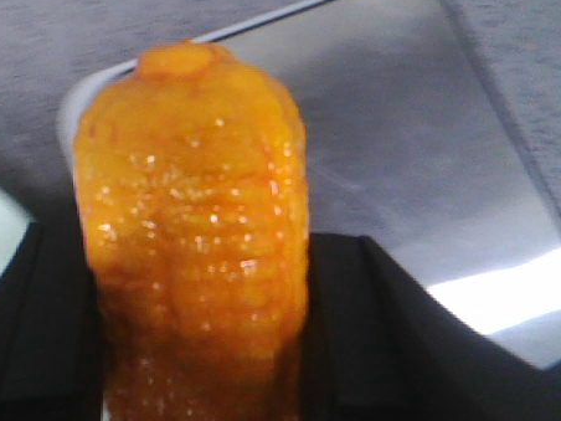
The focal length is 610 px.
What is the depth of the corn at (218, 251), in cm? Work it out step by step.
Actual size ≈ 3.6 cm
Opposite edges: (87, 254), (306, 250)
Apparent size = √((306 - 87)² + (254 - 250)²) = 219 px
Distance from the camera = focal length · actual size / apparent size = 610 · 3.6 / 219 = 10.0 cm
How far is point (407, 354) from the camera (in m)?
0.083
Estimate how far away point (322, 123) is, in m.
0.202
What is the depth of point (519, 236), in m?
0.197
